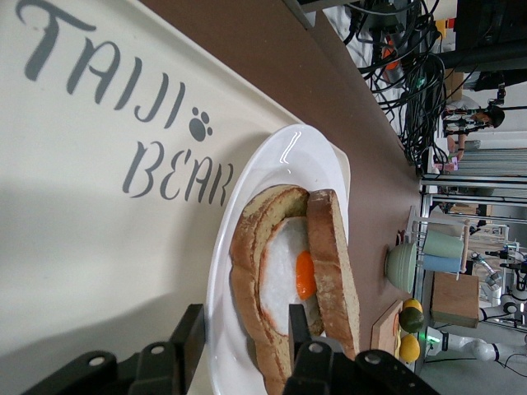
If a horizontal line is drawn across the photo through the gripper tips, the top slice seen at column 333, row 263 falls above it.
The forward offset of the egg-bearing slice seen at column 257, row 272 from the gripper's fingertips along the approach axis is 2.4 centimeters.
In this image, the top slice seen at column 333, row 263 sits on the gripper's right.
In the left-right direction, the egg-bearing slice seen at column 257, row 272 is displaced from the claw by 0.5 centimeters right.
